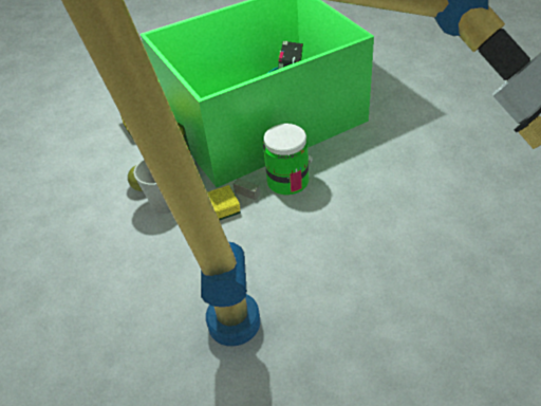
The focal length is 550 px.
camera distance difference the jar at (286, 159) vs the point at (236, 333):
7.0 inches
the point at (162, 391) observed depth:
33.8 inches
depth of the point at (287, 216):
43.1 inches
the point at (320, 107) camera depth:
46.4 inches
